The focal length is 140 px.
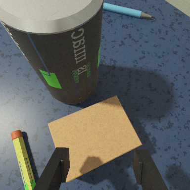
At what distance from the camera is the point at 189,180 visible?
0.154m

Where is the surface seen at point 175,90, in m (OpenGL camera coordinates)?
(0.110, 0.006, -0.194)

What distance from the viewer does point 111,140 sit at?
13.8 cm

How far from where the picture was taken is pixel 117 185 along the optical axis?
152 millimetres

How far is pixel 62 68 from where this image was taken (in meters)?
0.106

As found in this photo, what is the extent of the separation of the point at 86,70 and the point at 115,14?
175mm

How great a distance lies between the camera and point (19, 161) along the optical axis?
0.150m

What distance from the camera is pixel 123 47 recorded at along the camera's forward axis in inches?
8.66

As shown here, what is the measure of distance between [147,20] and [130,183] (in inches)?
9.61

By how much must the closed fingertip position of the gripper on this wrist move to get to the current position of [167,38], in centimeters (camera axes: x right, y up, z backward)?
(11.2, 13.7, -12.0)

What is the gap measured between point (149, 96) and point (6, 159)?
0.603ft

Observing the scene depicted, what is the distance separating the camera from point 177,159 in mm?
162

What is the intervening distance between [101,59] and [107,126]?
10.8cm

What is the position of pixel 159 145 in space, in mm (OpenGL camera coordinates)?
(76, -59, -167)

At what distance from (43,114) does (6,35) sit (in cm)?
14.2

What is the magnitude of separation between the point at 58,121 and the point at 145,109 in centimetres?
10.9

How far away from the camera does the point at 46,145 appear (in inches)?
6.52

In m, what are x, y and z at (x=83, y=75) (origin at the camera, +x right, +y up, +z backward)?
(-0.010, 0.017, -0.126)

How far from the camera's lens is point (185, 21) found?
24.3 centimetres
